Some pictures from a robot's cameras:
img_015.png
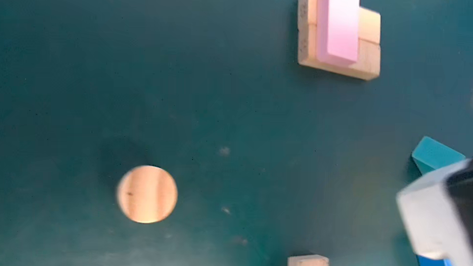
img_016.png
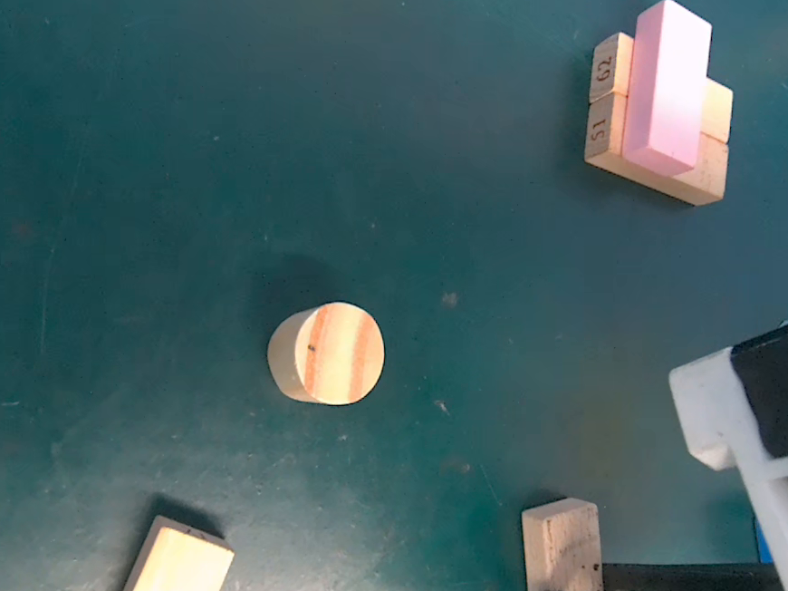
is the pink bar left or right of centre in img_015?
right
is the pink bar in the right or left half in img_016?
right
